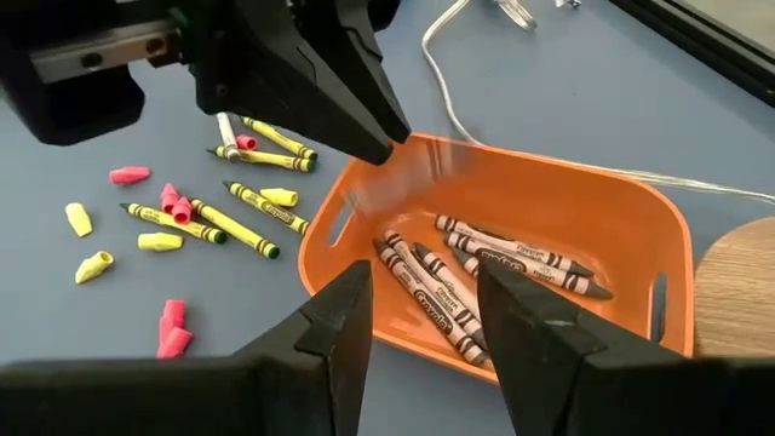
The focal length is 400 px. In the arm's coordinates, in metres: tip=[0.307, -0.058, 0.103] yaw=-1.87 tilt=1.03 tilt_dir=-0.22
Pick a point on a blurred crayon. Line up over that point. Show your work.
Blurred crayon: at (417, 164)
Spot straight below the gripper: (435, 390)
Gap right in the picture: about -0.002 m
Gap up in the picture: about 0.109 m
Picture right, in the arm's axes = (cos(yaw), sin(yaw)) = (cos(-1.87), sin(-1.87)) = (-0.295, -0.956)
Picture up, in the arm's axes = (-sin(yaw), cos(yaw)) = (0.956, -0.295)
Move = gap right * picture right + gap up * picture up = -0.002 * (-0.295, -0.956) + 0.109 * (0.956, -0.295) = (0.105, -0.030) m
Goal = tip + move = (0.307, -0.058) + (0.105, -0.030) = (0.412, -0.088) m
Distance to move = sqrt(0.105^2 + (-0.030)^2) = 0.109 m
Lined up already (within 0.02 m)? 0.109 >= 0.02, so no
